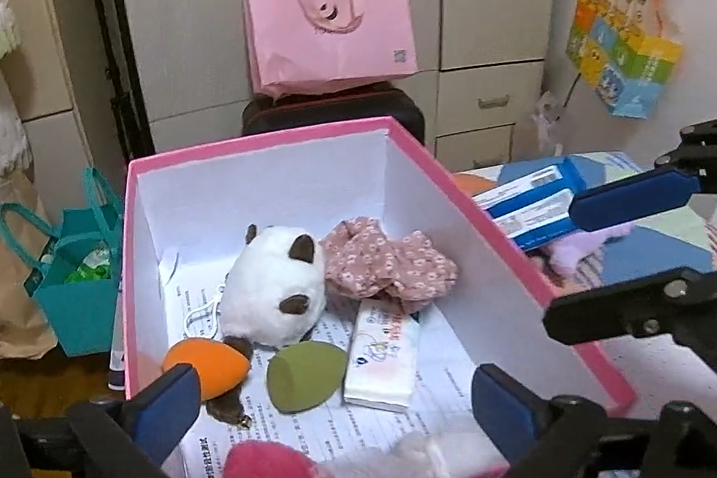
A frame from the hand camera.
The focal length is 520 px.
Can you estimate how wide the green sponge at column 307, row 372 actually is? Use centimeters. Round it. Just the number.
5
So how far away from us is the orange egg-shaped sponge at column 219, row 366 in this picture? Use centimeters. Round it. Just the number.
30
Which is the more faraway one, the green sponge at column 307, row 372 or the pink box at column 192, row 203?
pink box
